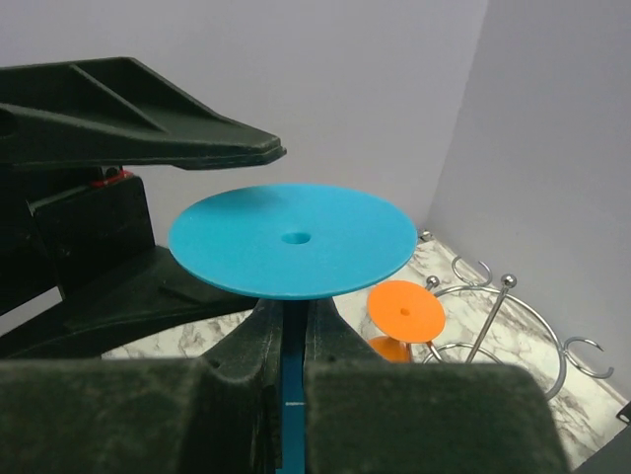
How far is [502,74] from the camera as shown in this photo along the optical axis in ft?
2.19

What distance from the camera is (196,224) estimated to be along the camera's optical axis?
116 millimetres

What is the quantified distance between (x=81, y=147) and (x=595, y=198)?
686 millimetres

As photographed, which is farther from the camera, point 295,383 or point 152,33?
point 152,33

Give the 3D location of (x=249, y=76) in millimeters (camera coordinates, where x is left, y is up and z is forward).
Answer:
(96, 228, 539)

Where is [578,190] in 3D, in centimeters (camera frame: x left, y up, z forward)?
(-41.2, 7.9, 60.7)

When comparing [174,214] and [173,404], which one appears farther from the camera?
[174,214]

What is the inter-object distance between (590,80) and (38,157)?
681 mm

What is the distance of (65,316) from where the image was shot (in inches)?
5.86

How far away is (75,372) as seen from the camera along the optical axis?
0.03 m

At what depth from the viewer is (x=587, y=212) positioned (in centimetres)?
60.3

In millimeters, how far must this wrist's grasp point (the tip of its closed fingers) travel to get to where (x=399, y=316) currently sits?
238

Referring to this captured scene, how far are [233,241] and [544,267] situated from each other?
0.73 metres

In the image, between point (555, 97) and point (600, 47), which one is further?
point (555, 97)

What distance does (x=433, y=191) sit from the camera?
2.900ft

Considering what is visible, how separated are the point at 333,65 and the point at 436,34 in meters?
0.20

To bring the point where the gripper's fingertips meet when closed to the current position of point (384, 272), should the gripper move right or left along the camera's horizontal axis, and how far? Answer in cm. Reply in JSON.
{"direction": "right", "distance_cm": 2.2}

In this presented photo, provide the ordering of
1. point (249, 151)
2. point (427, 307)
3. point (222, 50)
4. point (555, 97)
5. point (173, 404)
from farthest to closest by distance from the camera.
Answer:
point (555, 97)
point (222, 50)
point (427, 307)
point (249, 151)
point (173, 404)

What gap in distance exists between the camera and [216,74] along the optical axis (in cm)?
51.6

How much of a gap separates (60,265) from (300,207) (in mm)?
106

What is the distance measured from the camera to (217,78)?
52.0 cm

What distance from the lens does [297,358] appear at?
113mm

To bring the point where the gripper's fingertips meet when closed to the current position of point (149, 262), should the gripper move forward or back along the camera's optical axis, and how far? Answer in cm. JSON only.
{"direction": "forward", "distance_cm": 3.5}

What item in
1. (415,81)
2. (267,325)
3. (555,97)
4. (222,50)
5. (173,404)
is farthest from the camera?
(415,81)

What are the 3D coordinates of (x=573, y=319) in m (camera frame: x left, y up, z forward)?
(-0.443, -0.138, 0.664)

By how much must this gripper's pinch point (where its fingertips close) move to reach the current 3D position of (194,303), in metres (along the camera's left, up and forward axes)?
(0.044, -0.006, 0.008)

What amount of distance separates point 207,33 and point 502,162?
0.55m
